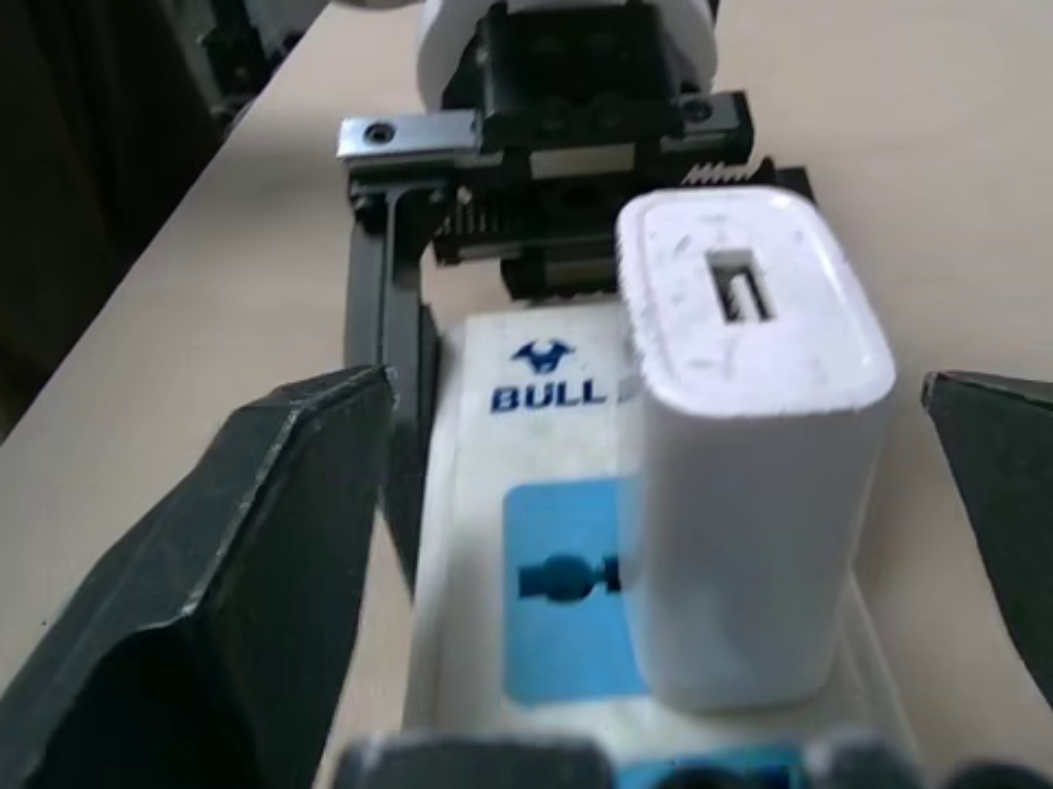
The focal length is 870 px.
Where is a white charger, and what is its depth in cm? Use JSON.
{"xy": [759, 344], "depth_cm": 7.5}
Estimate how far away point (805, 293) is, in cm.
8.3
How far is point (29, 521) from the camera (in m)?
0.16
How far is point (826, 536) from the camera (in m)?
0.08
